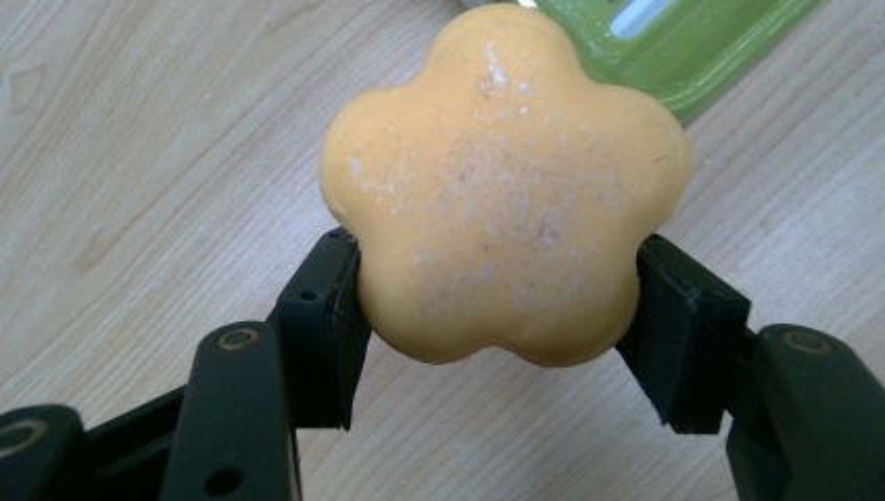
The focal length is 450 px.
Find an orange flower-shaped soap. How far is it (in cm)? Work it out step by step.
Pixel: (506, 172)
Opposite edges: (358, 96), (633, 307)
Size in the image = sqrt((633 - 358)^2 + (307 - 96)^2) = 347 px
True size: about 6.3 cm
Distance from the camera = focal length * true size / size in the image = 450 * 6.3 / 347 = 8.2 cm
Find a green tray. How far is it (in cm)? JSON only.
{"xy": [683, 46], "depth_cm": 13.7}
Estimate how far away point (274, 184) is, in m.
0.16
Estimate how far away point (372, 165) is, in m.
0.08
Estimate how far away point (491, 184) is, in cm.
7.6
